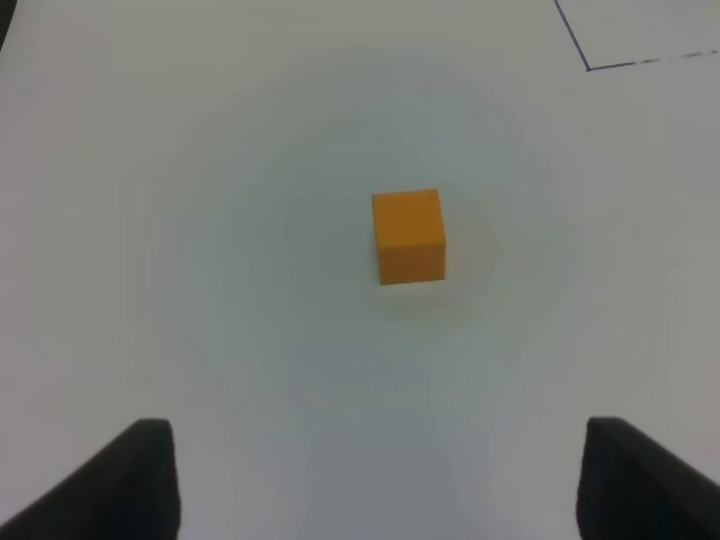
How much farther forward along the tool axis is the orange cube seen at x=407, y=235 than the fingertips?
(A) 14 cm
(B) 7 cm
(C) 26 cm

(C) 26 cm

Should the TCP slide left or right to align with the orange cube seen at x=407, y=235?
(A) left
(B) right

(B) right

